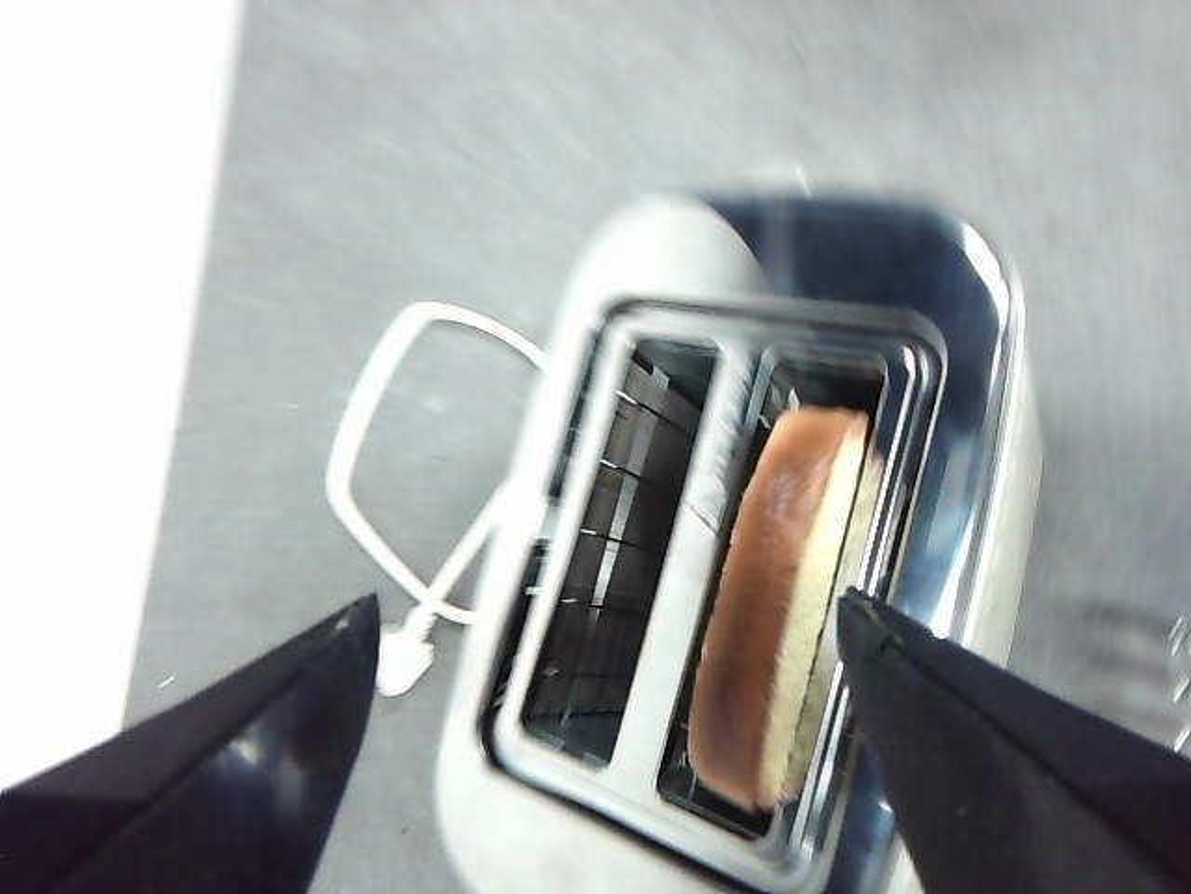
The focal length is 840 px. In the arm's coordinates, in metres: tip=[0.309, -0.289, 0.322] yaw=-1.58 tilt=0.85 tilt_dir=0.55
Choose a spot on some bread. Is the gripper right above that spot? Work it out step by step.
Bread: pixel (782, 596)
Where the gripper would land: (969, 694)
Error right in the image ≈ -0.010 m
Error up in the image ≈ 0.018 m
Image right, in the arm's axes = (cos(yaw), sin(yaw)) = (cos(-1.58), sin(-1.58)) = (-0.009, -1.000)
Image up, in the arm's axes = (-sin(yaw), cos(yaw)) = (1.000, -0.009)
Move = error right · image right + error up · image up = -0.010 · (-0.009, -1.000) + 0.018 · (1.000, -0.009) = (0.018, 0.010) m
Goal = tip + move = (0.309, -0.289) + (0.018, 0.010) = (0.327, -0.279) m
Length of the move = √(0.018² + 0.010²) = 0.021 m
Lined up (within 0.02 m)? 0.021 ≥ 0.02, so no
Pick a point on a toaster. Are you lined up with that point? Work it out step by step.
Toaster: pixel (561, 503)
Where the gripper would land: (969, 694)
Error right in the image ≈ -0.094 m
Error up in the image ≈ 0.060 m
Image right, in the arm's axes = (cos(yaw), sin(yaw)) = (cos(-1.58), sin(-1.58)) = (-0.009, -1.000)
Image up, in the arm's axes = (-sin(yaw), cos(yaw)) = (1.000, -0.009)
Move = error right · image right + error up · image up = -0.094 · (-0.009, -1.000) + 0.060 · (1.000, -0.009) = (0.061, 0.093) m
Goal = tip + move = (0.309, -0.289) + (0.061, 0.093) = (0.370, -0.196) m
Length of the move = √(0.061² + 0.093²) = 0.111 m
Lined up (within 0.02 m)? 0.111 ≥ 0.02, so no
